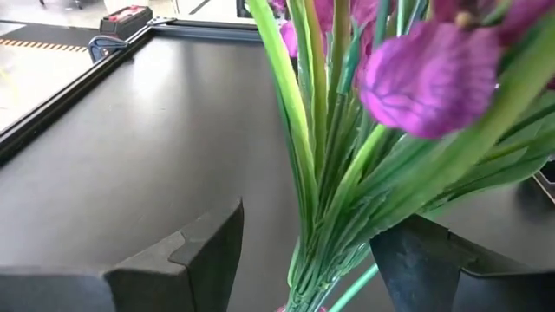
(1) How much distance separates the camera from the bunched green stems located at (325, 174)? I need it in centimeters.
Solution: Estimated at 8.8 centimeters.
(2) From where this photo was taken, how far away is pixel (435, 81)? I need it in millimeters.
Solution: Roughly 58 millimeters from the viewpoint.
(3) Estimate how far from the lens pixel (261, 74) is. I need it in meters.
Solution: Somewhere near 0.571 meters.
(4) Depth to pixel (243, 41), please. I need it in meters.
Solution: The camera is 0.698 meters from pixel (243, 41).
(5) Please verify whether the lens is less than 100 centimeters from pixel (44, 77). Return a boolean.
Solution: false
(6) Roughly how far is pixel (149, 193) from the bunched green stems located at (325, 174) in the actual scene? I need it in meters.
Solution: Around 0.304 meters, point to point.
